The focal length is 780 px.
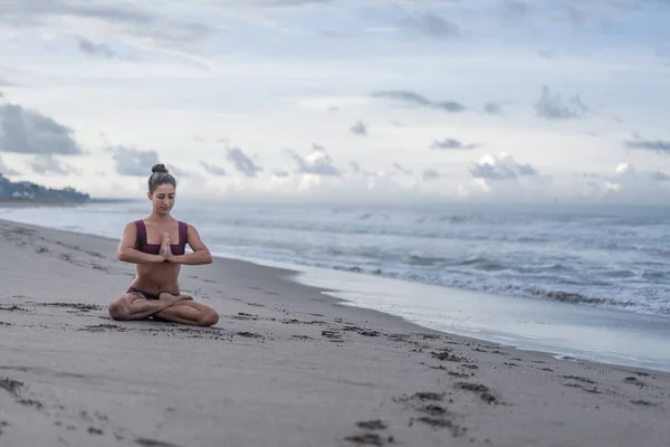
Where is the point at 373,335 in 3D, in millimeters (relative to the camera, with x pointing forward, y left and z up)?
(7867, -388, -1129)

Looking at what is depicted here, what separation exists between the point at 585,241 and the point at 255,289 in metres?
23.5

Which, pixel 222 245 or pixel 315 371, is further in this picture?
pixel 222 245

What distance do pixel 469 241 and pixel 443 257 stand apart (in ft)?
31.4

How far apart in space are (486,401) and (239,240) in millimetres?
28055

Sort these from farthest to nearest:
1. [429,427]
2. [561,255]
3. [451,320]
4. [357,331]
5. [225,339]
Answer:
[561,255], [451,320], [357,331], [225,339], [429,427]

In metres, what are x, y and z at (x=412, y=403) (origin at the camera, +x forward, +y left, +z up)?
(4.62, -0.46, -1.06)

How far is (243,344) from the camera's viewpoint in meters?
6.19

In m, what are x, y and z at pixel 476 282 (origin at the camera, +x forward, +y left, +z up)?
(17.69, -3.20, -1.33)

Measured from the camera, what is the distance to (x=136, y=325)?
6.78 metres

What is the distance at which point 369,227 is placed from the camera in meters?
48.0

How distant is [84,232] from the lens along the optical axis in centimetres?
3278

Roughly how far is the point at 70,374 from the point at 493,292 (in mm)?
12669

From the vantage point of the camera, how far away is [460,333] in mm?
9977

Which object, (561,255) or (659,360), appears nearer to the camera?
(659,360)

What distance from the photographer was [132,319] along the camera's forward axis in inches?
279

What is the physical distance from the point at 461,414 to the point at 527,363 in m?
2.92

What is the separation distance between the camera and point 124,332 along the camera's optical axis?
631 centimetres

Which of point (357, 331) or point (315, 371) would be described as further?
point (357, 331)

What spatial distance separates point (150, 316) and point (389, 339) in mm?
2305

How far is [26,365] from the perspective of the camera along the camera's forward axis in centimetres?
477

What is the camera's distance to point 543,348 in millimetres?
9133

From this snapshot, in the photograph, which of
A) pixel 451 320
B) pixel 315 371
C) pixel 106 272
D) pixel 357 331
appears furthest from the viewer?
pixel 106 272
